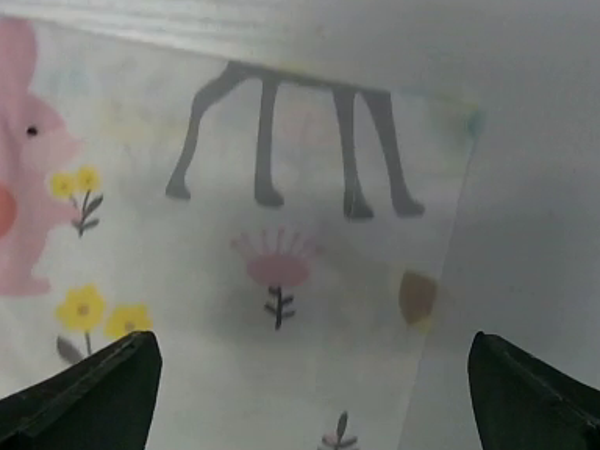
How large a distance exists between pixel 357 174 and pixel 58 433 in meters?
0.106

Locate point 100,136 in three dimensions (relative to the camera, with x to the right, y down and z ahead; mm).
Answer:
(-55, -24, 171)

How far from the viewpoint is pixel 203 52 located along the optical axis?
16.6 cm

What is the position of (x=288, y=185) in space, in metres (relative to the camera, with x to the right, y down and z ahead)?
(-0.003, -0.011, 0.174)

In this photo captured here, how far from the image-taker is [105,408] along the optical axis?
0.112 meters

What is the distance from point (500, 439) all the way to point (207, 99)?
112 millimetres

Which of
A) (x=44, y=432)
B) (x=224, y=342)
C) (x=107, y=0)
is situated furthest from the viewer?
(x=224, y=342)

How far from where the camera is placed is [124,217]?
0.176 m

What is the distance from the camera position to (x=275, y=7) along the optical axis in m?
0.164

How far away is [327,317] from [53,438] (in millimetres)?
102

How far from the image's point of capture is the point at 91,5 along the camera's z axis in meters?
0.164

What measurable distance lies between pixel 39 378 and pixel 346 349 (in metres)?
0.094

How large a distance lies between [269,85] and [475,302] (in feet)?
0.283

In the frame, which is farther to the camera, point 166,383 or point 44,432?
point 166,383

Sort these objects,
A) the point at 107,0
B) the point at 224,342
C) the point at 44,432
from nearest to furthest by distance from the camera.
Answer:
1. the point at 44,432
2. the point at 107,0
3. the point at 224,342

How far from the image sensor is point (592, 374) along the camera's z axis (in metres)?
0.185

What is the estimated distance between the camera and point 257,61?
0.167 m

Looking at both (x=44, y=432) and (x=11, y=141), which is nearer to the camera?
(x=44, y=432)

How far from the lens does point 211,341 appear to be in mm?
184

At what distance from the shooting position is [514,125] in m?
0.169

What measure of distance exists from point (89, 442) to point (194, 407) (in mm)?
87

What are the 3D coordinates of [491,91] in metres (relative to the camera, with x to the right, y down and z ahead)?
(0.052, -0.036, 0.167)
